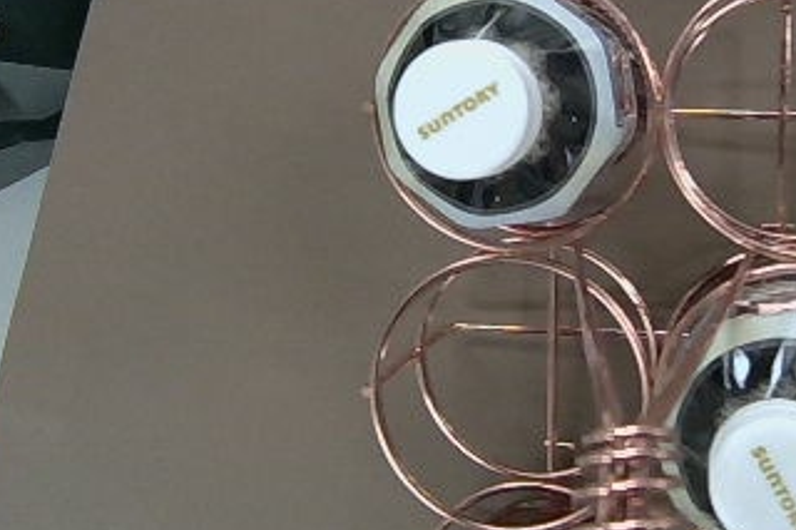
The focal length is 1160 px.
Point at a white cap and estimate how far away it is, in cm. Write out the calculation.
Position in the image: (468, 100)
Edge pixels: (391, 108), (541, 108)
Size in pixels = 541 - 391 = 150 px
Real size: about 3.8 cm
Depth = focal length * real size / size in pixels = 1160 * 3.8 / 150 = 29.4 cm
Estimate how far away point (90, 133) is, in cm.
48.4
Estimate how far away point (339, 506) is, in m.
0.484
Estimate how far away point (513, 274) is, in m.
0.475
